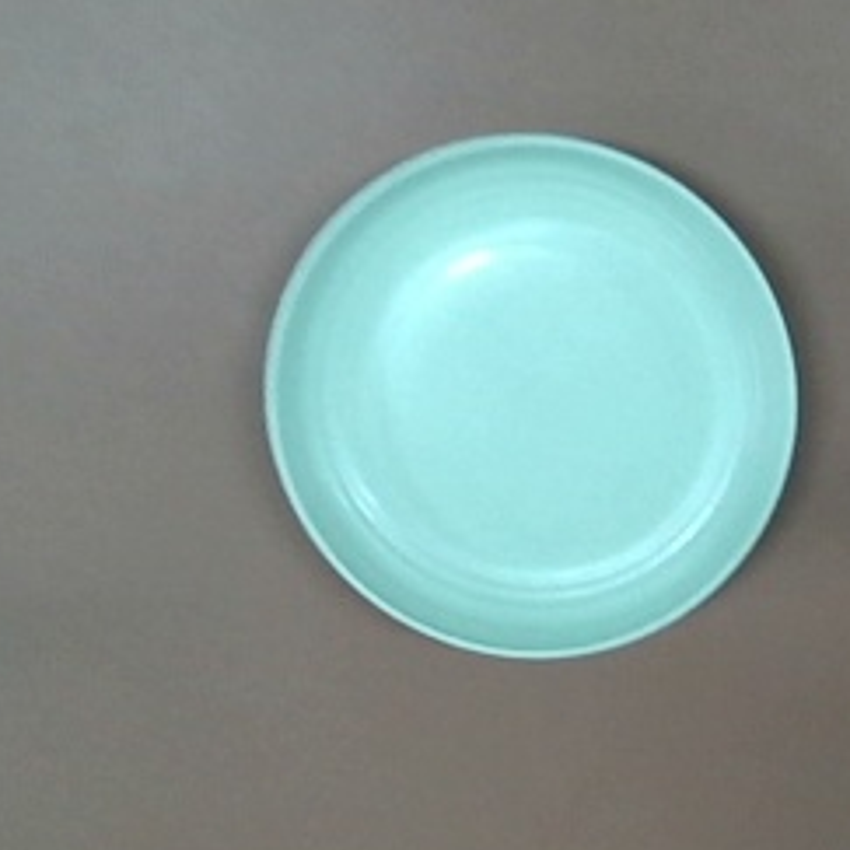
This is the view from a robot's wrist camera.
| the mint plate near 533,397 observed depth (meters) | 0.531 |
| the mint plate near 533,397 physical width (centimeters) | 20.0 |
